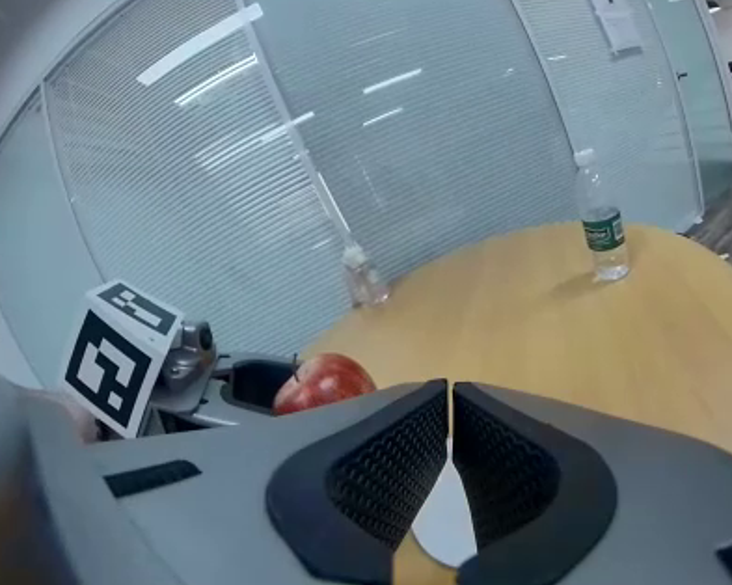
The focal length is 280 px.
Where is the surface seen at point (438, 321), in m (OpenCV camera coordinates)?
(0.153, 0.065, 0.596)

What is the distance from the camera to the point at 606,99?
81.5 centimetres

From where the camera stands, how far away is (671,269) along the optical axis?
27.6 centimetres

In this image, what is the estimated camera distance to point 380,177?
0.98m

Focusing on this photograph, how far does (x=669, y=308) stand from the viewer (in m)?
0.24

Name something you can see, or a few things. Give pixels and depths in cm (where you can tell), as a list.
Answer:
- apple (328, 379): 20.5 cm
- plate (444, 524)

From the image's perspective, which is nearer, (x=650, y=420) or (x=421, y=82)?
(x=650, y=420)

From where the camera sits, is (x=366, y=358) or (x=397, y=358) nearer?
(x=397, y=358)

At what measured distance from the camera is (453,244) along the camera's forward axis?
105.9cm

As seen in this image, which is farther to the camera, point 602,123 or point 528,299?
point 602,123

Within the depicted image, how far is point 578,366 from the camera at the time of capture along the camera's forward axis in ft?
0.96

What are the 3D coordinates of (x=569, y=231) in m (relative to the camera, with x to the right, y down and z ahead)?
(0.510, -0.143, 0.575)

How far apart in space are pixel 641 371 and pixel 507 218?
942 mm

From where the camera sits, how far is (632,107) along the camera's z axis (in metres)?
0.81

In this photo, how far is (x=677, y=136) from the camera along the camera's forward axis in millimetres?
834

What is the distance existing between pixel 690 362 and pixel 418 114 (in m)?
1.05

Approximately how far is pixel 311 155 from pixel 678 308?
1.08 m

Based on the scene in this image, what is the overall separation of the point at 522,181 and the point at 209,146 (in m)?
1.24
